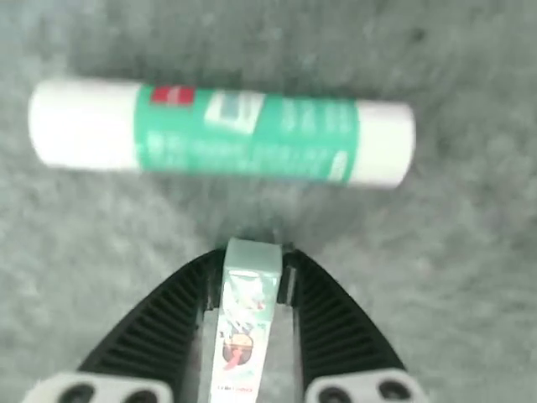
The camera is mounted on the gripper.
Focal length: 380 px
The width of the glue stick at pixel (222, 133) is 2.0 cm.
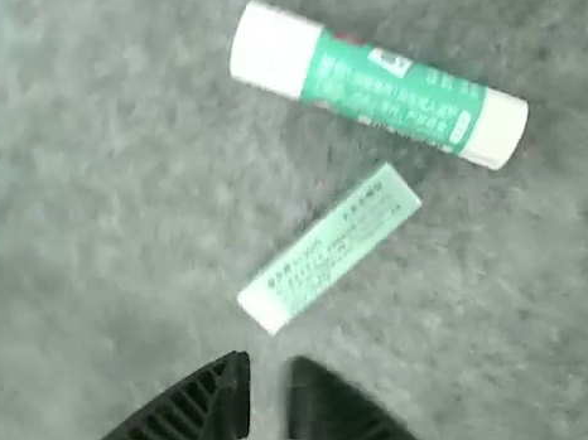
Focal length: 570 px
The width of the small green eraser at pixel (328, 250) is 1.7 cm.
